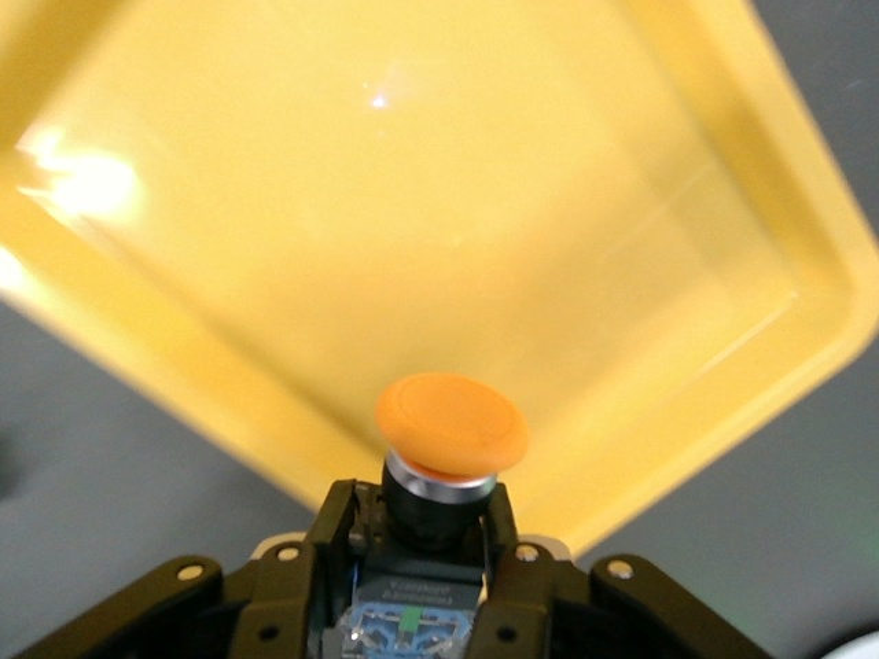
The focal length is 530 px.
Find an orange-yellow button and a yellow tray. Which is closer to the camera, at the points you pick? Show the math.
Orange-yellow button: at (447, 422), depth ≈ 13.4 cm
Yellow tray: at (279, 209), depth ≈ 22.1 cm
Comparison: 13.4 < 22.1
Closer: orange-yellow button
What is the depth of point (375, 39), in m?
0.199
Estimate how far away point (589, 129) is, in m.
0.220
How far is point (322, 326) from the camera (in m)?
0.244
